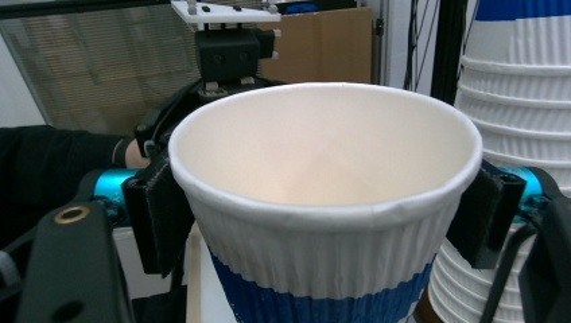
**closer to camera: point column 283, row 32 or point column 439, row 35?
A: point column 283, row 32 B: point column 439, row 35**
B

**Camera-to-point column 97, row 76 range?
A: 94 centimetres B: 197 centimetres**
B

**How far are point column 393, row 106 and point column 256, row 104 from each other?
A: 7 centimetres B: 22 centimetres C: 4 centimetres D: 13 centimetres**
C

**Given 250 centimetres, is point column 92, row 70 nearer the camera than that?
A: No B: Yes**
B

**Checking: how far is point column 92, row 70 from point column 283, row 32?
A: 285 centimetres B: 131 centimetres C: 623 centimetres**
B

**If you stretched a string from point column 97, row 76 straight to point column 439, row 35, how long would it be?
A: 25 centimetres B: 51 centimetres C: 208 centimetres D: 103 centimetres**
C

